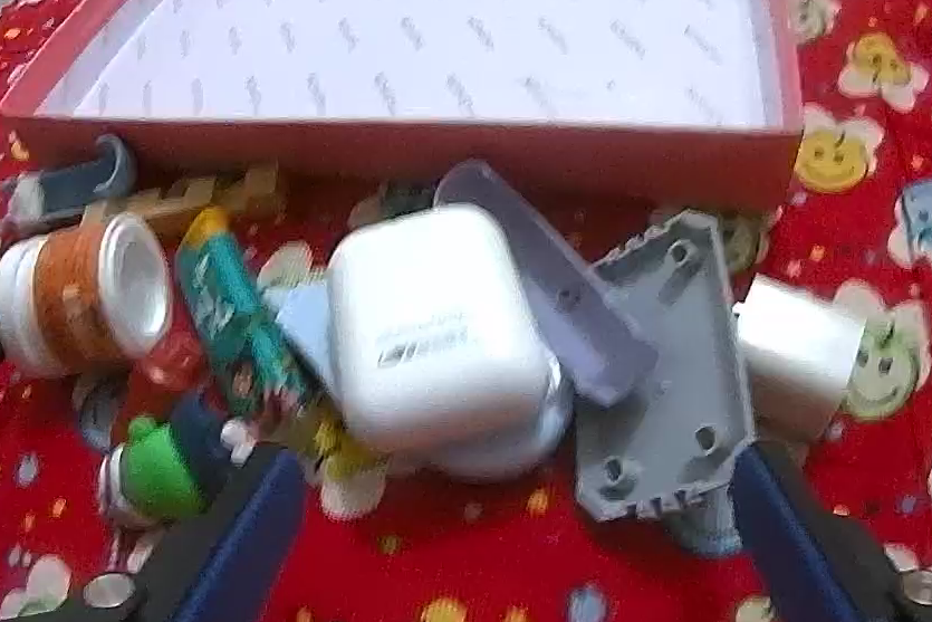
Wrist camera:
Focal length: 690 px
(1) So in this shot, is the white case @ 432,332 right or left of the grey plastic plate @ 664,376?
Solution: left
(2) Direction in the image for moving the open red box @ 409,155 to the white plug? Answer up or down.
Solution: down
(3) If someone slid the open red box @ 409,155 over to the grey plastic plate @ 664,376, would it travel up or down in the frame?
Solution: down
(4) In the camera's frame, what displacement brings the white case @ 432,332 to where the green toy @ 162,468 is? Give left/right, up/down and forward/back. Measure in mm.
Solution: 65 left, 33 down and 1 forward
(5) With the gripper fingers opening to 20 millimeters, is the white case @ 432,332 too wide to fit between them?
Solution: yes
